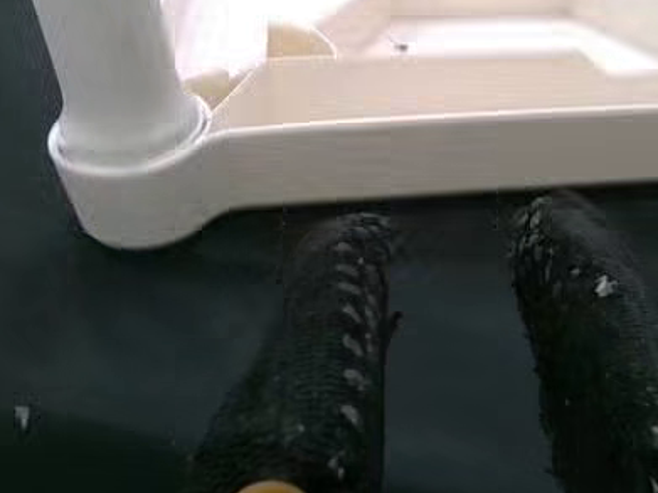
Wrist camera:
<question>which is nearer, the surface at (x=248, y=460) or the surface at (x=411, y=187)</question>
<answer>The surface at (x=248, y=460).</answer>
<question>Does the camera see the surface at (x=561, y=441) at a greater distance than the surface at (x=79, y=391)? (yes/no)</question>
<answer>No.</answer>
<question>How far does the surface at (x=613, y=271) lie from the point of view of this shot (cm)?</question>
<answer>7.2 centimeters.</answer>
<question>The surface at (x=411, y=187) to the surface at (x=248, y=100), how far (cm)?</question>
<answer>5.9 centimeters.</answer>
<question>Depth check: which is nearer the camera, the surface at (x=248, y=100) or the surface at (x=625, y=261)?</question>
<answer>The surface at (x=625, y=261).</answer>
<question>For the log: distance between the surface at (x=625, y=261) and the surface at (x=248, y=460) (cm)?</question>
<answer>4.6 centimeters.</answer>
<question>how far away is the surface at (x=613, y=271) from the surface at (x=561, y=441)
(Unit: cm)</question>
<answer>1.9 centimeters.</answer>
